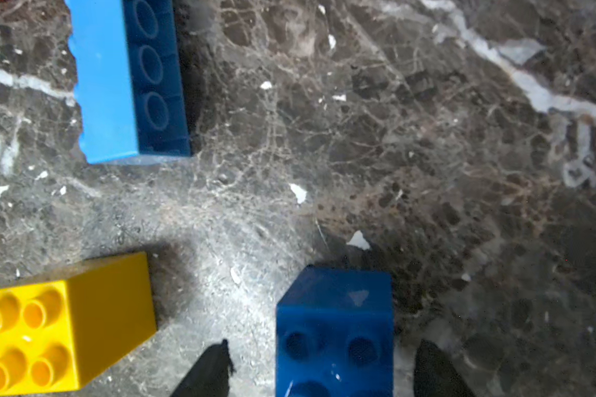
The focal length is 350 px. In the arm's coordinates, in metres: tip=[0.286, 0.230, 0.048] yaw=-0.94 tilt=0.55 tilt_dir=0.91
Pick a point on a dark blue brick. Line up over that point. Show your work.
Dark blue brick: pixel (334, 354)
Going straight down, the gripper lands at: (317, 360)
Offset right in the picture ≈ 0.006 m
Offset up in the picture ≈ 0.006 m
Picture right, in the arm's axes = (cos(yaw), sin(yaw)) = (cos(-0.94), sin(-0.94)) = (0.590, -0.808)
Picture up, in the arm's axes = (-sin(yaw), cos(yaw)) = (0.808, 0.590)
Move = offset right × picture right + offset up × picture up = 0.006 × (0.590, -0.808) + 0.006 × (0.808, 0.590) = (0.008, -0.001) m
Goal = tip + move = (0.286, 0.230) + (0.008, -0.001) = (0.294, 0.229) m
Distance to move = √(0.008² + (-0.001)²) = 0.008 m
Lined up before moving (within 0.02 m)? 0.008 < 0.02, so yes
